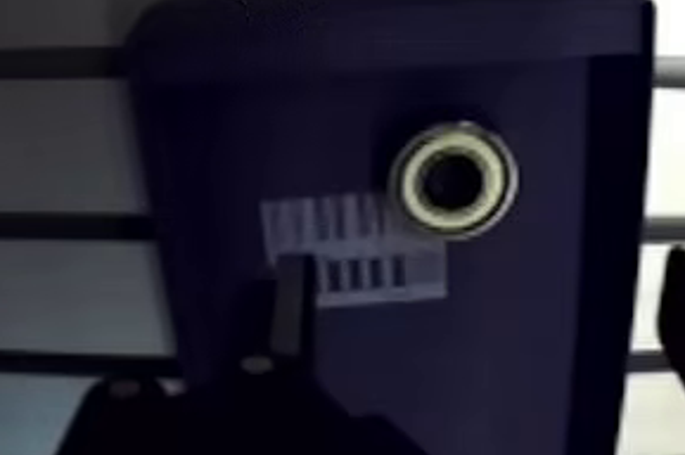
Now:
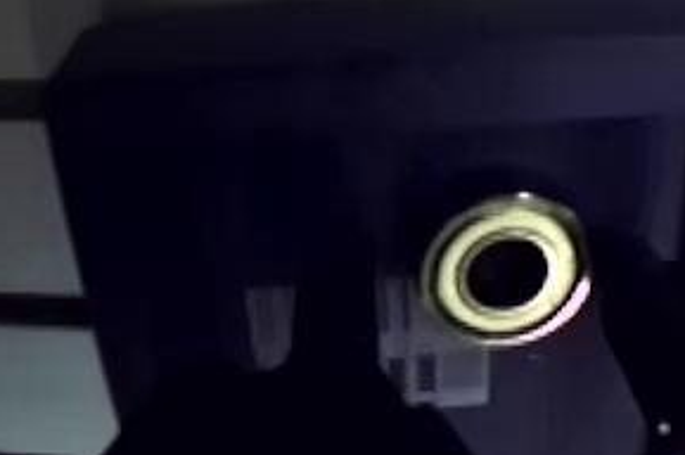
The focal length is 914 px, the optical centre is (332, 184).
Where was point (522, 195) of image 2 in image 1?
[463, 123]
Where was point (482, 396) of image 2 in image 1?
[441, 290]
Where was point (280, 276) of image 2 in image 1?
[289, 190]
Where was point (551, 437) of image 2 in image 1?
[500, 329]
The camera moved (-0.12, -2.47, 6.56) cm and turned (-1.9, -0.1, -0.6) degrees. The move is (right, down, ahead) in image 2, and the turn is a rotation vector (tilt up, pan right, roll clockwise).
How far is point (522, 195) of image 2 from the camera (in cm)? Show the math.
Match in image 1: (463, 123)
Lens distortion: small
Without the rotation = (463, 123) rotated by (1.9, 0.1, 0.6) degrees = (466, 94)
Parallax in y = 94 − 195 = -101 px
Pixels from centre = 94 − 184 = -90 px
Depth = (focal length × move down − pixels from centre × move ahead) ÷ parallax = (914 × (-2.47) − (-90) × 6.56) ÷ (-101) = (-2257.58 − (-590.4)) ÷ (-101) = -1667.18 ÷ (-101) = 16.5 cm
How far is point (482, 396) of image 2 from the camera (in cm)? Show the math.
Match in image 1: (441, 290)
Lens distortion: small
Without the rotation = (441, 290) rotated by (1.9, 0.1, 0.6) degrees = (441, 261)
Parallax in y = 261 − 396 = -135 px
Pixels from centre = 261 − 184 = 77 px
Depth = (focal length × move down − pixels from centre × move ahead) ÷ parallax = (914 × (-2.47) − 77 × 6.56) ÷ (-135) = (-2257.58 − 505.12) ÷ (-135) = -2762.7 ÷ (-135) = 20.5 cm
